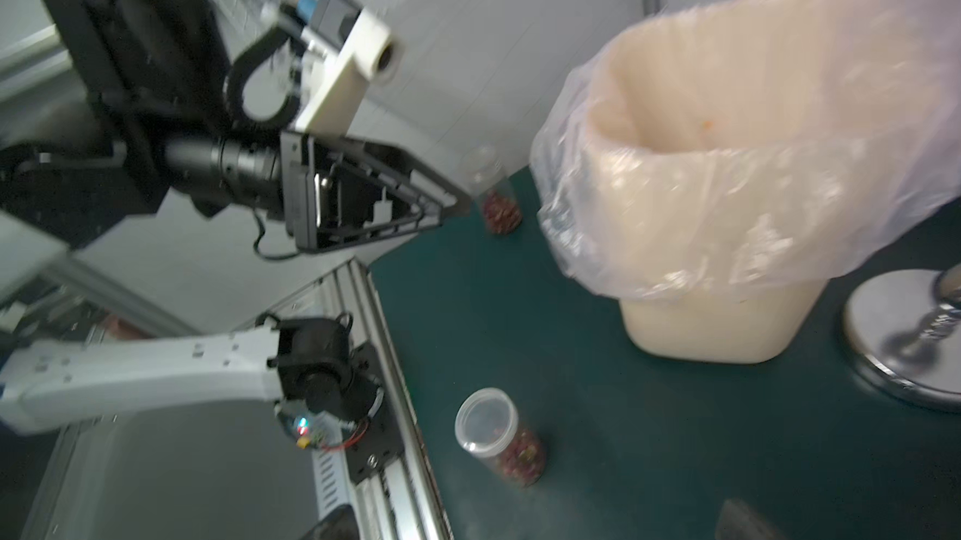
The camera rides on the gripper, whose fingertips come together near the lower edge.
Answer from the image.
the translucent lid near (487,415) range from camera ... 0.345 meters
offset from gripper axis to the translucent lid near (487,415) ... 0.047 meters to the left, 0.143 meters down
